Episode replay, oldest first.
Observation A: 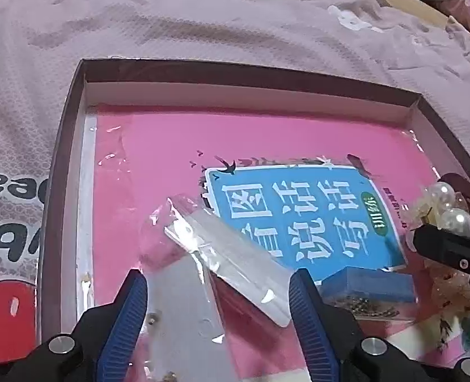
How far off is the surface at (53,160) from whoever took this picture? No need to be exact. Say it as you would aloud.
One hundred forty-seven millimetres
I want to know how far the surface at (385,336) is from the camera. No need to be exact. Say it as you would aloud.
One hundred seventy-one millimetres
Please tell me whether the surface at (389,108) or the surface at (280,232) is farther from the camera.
The surface at (389,108)
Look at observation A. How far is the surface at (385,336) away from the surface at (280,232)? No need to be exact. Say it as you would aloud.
Eighty-six millimetres
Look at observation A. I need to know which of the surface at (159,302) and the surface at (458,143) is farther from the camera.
The surface at (458,143)
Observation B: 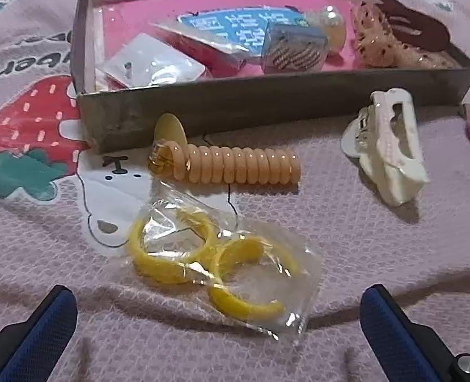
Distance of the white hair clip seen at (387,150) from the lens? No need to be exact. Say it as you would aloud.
One hundred sixty-nine millimetres
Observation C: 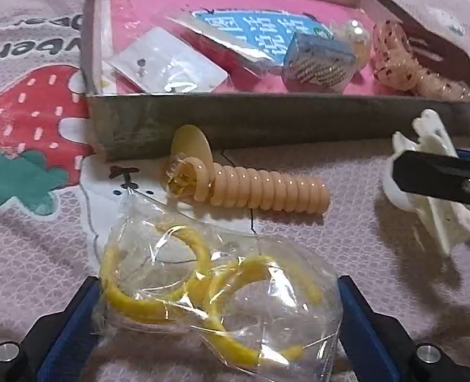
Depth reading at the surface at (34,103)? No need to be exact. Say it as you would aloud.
One hundred seventy-five millimetres
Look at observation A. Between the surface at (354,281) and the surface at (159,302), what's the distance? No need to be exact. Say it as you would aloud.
Eighty-nine millimetres
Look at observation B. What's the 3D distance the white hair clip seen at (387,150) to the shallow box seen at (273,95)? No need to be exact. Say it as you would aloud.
Sixty-eight millimetres
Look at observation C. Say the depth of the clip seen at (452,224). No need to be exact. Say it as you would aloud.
One hundred forty millimetres
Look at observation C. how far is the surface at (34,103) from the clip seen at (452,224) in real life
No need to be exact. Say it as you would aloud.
Two hundred thirty-one millimetres
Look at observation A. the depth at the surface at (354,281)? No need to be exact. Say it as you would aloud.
One hundred fifty-one millimetres
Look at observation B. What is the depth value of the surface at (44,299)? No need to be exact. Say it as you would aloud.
Ninety-three millimetres
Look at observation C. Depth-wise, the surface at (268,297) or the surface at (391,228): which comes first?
The surface at (268,297)
